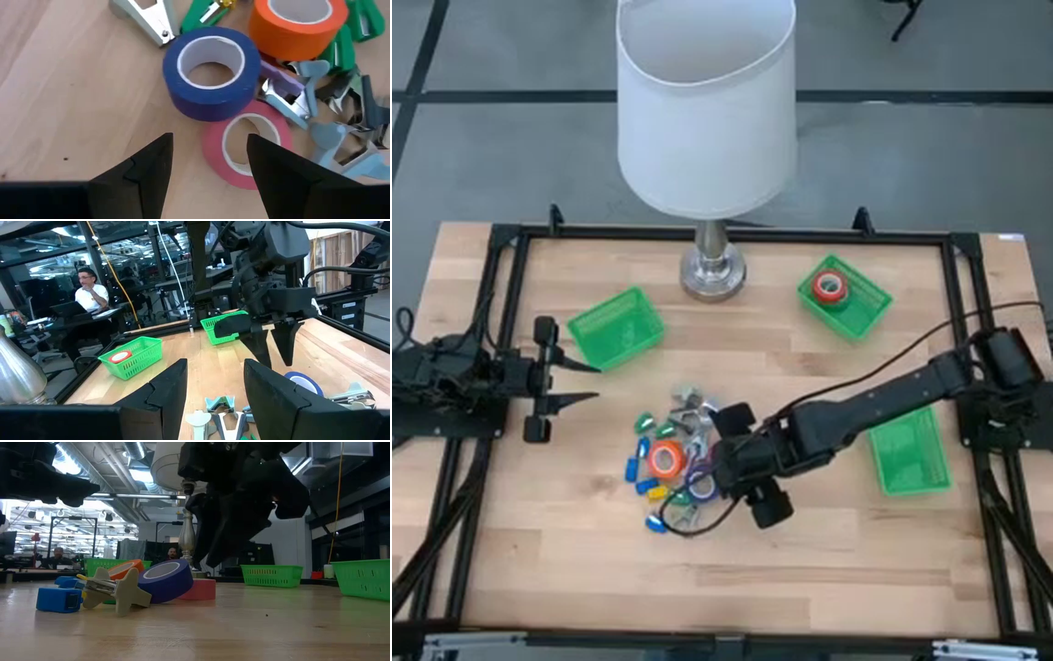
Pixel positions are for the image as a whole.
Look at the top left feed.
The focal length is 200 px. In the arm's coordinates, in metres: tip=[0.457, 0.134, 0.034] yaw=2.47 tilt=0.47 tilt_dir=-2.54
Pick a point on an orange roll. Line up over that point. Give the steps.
Orange roll: pixel (299, 24)
Where the gripper would land: (204, 140)
Gap right in the image ≈ 0.058 m
Gap up in the image ≈ 0.074 m
Image right, in the arm's axes = (cos(yaw), sin(yaw)) = (cos(2.47), sin(2.47)) = (-0.783, 0.622)
Image up, in the arm's axes = (-sin(yaw), cos(yaw)) = (-0.622, -0.783)
Move = gap right · image right + gap up · image up = 0.058 · (-0.783, 0.622) + 0.074 · (-0.622, -0.783) = (-0.091, -0.022) m
Goal = tip + move = (0.457, 0.134) + (-0.091, -0.022) = (0.366, 0.112) m
Length of the move = √((-0.091)² + (-0.022)²) = 0.094 m
Lined up before the move (within 0.02 m)? 0.094 ≥ 0.02, so no
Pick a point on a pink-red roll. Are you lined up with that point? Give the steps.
Pink-red roll: pixel (214, 150)
Where the gripper would land: (204, 140)
Gap right in the image ≈ 0.006 m
Gap up in the image ≈ -0.006 m
Image right, in the arm's axes = (cos(yaw), sin(yaw)) = (cos(2.47), sin(2.47)) = (-0.783, 0.622)
Image up, in the arm's axes = (-sin(yaw), cos(yaw)) = (-0.622, -0.783)
Move = gap right · image right + gap up · image up = 0.006 · (-0.783, 0.622) + (-0.006) · (-0.622, -0.783) = (-0.001, 0.008) m
Goal = tip + move = (0.457, 0.134) + (-0.001, 0.008) = (0.456, 0.142) m
Length of the move = √((-0.001)² + 0.008²) = 0.008 m
Lined up (within 0.02 m)? 0.008 < 0.02, so yes
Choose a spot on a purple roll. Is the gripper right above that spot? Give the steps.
Purple roll: pixel (212, 69)
Where the gripper would land: (204, 140)
Gap right in the image ≈ 0.010 m
Gap up in the image ≈ 0.054 m
Image right, in the arm's axes = (cos(yaw), sin(yaw)) = (cos(2.47), sin(2.47)) = (-0.783, 0.622)
Image up, in the arm's axes = (-sin(yaw), cos(yaw)) = (-0.622, -0.783)
Move = gap right · image right + gap up · image up = 0.010 · (-0.783, 0.622) + 0.054 · (-0.622, -0.783) = (-0.041, -0.036) m
Goal = tip + move = (0.457, 0.134) + (-0.041, -0.036) = (0.416, 0.098) m
Length of the move = √((-0.041)² + (-0.036)²) = 0.055 m
Lined up (within 0.02 m)? 0.055 ≥ 0.02, so no
